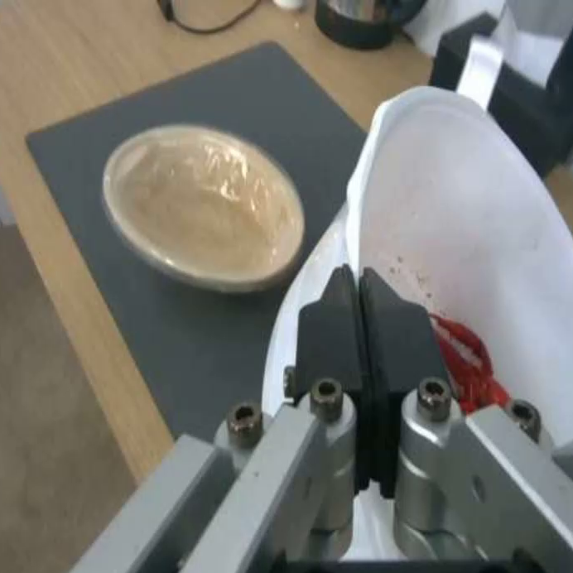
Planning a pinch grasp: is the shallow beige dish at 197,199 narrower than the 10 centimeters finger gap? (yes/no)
no
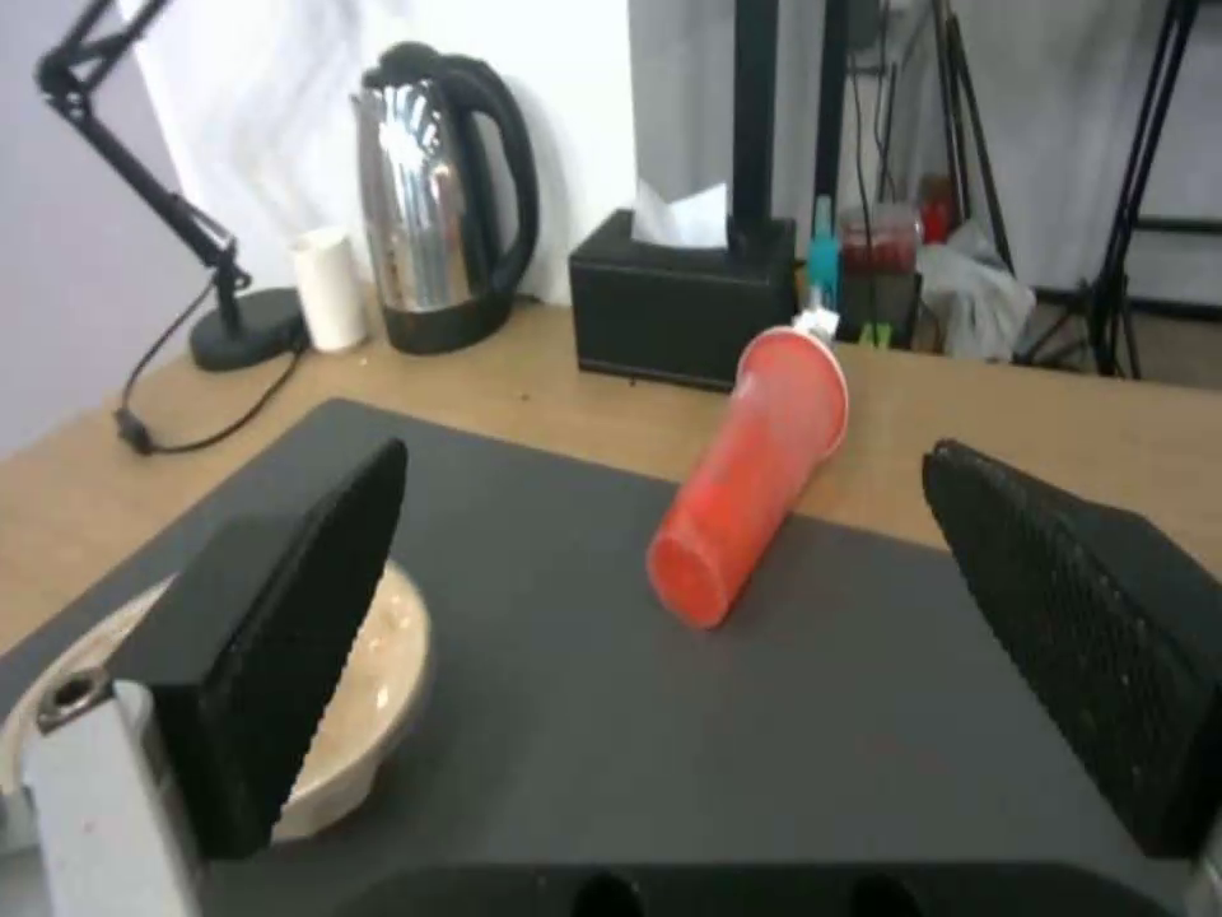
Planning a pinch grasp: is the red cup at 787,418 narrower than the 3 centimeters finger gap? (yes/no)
no
